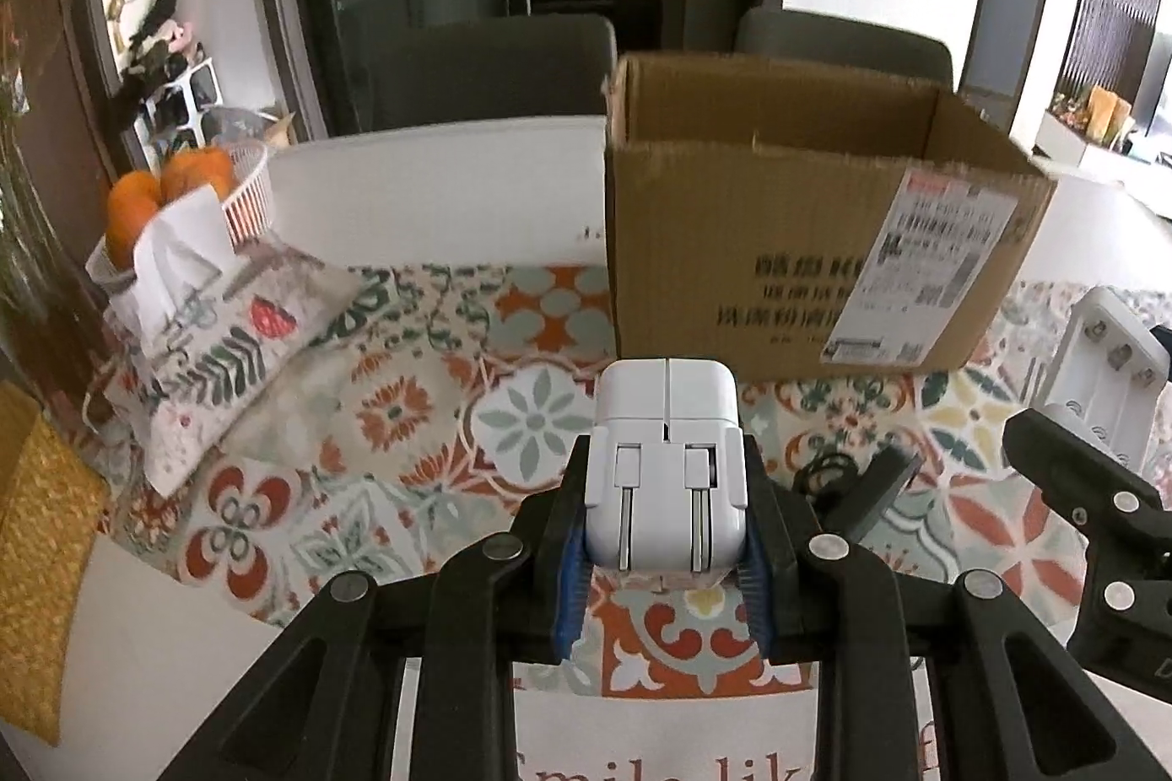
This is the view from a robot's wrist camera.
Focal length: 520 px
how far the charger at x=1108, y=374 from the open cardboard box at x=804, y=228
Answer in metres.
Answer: approx 0.150 metres
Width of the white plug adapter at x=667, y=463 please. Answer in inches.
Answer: That'd be about 1.1 inches.
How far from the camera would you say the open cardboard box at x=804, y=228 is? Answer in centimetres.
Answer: The open cardboard box at x=804, y=228 sits about 23.4 centimetres away.
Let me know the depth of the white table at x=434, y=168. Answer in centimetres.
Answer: The depth is 52.1 centimetres.
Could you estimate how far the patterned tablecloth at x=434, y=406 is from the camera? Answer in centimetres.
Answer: Roughly 29.8 centimetres from the viewpoint.
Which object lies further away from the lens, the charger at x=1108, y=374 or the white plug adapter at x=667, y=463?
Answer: The charger is farther.
